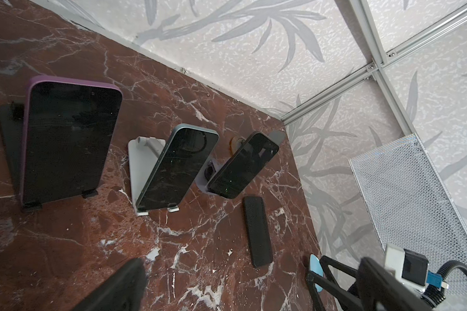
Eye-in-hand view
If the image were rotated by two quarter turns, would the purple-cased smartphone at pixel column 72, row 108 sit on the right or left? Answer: Right.
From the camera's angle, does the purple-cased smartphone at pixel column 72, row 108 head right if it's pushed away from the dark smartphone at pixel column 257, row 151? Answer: No.
